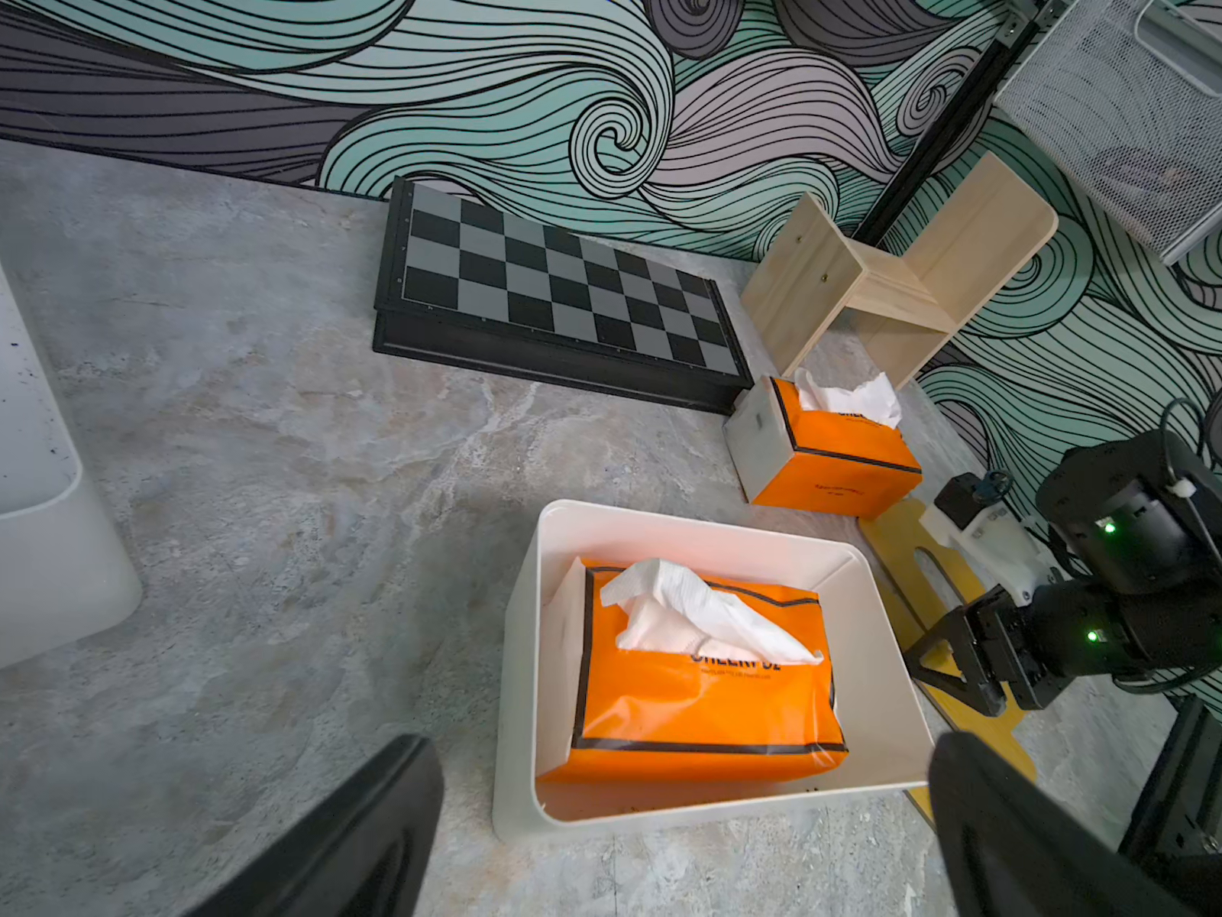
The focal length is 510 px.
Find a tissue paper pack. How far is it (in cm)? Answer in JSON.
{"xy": [701, 711], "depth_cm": 25.1}
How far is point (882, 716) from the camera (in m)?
0.31
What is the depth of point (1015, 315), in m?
0.71
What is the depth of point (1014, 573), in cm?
36.7
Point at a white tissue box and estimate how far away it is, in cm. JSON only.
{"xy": [579, 529], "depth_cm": 26.8}
